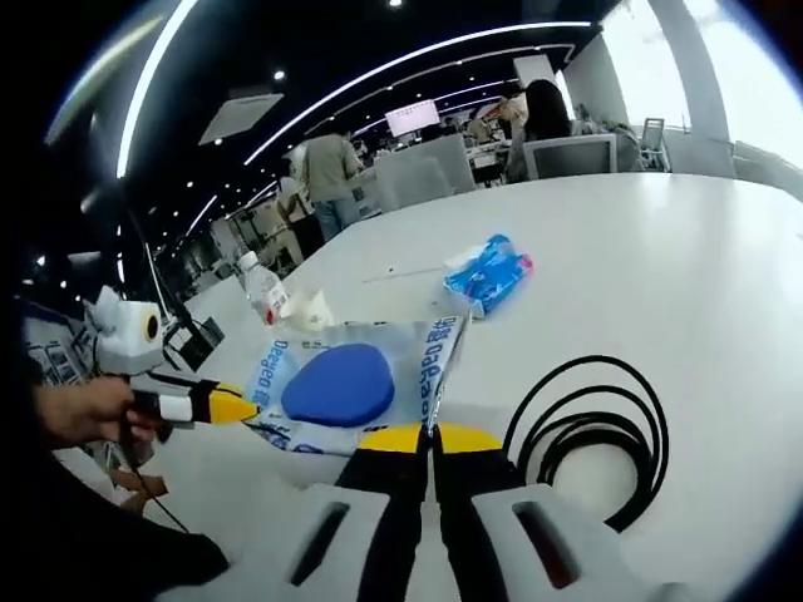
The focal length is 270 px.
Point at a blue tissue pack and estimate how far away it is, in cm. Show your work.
Location: (483, 282)
Edge pixels: (473, 258), (506, 297)
Apparent span = √((506 - 473)² + (297 - 258)²) = 51 px
True span ≈ 6.8 cm
Distance = focal length · true span / apparent span = 270 · 6.8 / 51 = 36.0 cm
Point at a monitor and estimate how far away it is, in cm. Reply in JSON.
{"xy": [410, 118], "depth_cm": 301.7}
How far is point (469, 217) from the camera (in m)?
0.699
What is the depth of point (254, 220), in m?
4.303
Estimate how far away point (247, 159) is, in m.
4.022
